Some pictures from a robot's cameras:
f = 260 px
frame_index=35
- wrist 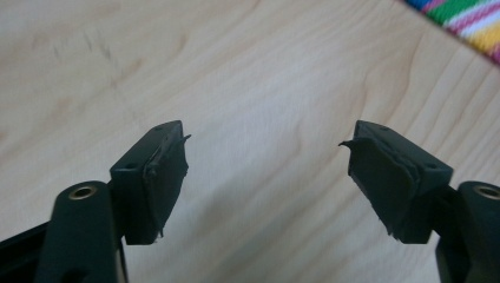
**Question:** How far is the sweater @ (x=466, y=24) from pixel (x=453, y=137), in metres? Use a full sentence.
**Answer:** The straight-line distance between the sweater @ (x=466, y=24) and pixel (x=453, y=137) is 0.09 meters.

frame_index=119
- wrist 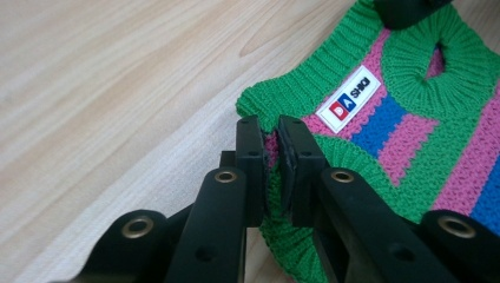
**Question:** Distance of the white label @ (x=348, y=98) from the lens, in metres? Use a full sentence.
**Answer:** The estimated depth of the white label @ (x=348, y=98) from the camera is 0.12 meters.

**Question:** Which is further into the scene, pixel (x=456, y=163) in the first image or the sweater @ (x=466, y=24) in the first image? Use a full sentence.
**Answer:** Between pixel (x=456, y=163) in the first image and the sweater @ (x=466, y=24) in the first image, the more distant from the lens is the sweater @ (x=466, y=24) in the first image.

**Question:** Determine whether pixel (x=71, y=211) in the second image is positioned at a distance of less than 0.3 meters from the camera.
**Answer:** yes

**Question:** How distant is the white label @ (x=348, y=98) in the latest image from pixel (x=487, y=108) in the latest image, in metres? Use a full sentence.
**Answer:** The distance separating pixel (x=487, y=108) in the latest image and the white label @ (x=348, y=98) in the latest image is roughly 0.06 meters.

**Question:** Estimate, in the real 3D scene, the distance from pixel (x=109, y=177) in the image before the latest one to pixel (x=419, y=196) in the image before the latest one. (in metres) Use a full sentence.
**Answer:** The straight-line distance between pixel (x=109, y=177) in the image before the latest one and pixel (x=419, y=196) in the image before the latest one is 0.13 meters.

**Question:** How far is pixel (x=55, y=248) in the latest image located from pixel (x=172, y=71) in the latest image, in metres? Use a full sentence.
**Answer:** The 3D distance between pixel (x=55, y=248) in the latest image and pixel (x=172, y=71) in the latest image comes to 0.10 meters.

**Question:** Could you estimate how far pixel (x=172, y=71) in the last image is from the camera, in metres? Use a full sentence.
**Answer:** The camera is separated from pixel (x=172, y=71) in the last image by 0.15 meters.

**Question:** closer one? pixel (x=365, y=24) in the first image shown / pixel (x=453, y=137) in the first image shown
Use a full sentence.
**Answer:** Pixel (x=365, y=24) in the first image shown and pixel (x=453, y=137) in the first image shown differ in depth, and the closer of them is pixel (x=453, y=137) in the first image shown.

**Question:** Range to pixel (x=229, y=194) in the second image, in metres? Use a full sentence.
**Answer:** The depth of pixel (x=229, y=194) in the second image is 0.07 meters.

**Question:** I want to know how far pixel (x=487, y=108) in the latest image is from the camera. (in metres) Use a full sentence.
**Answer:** The distance from the camera to pixel (x=487, y=108) in the latest image comes out to 0.12 meters.

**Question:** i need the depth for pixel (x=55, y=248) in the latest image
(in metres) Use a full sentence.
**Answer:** Pixel (x=55, y=248) in the latest image is at a depth of 0.11 meters.

